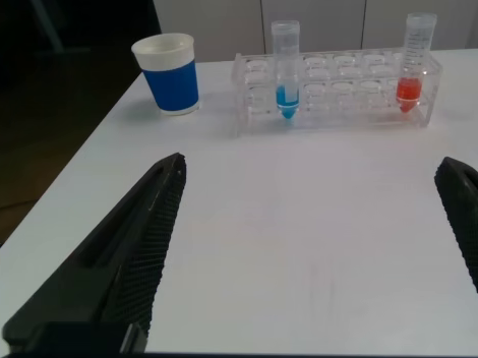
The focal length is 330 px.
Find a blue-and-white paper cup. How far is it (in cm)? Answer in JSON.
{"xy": [165, 55], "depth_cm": 39.7}
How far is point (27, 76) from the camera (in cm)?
255.2
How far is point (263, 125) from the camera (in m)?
0.425
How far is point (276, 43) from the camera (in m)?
0.365
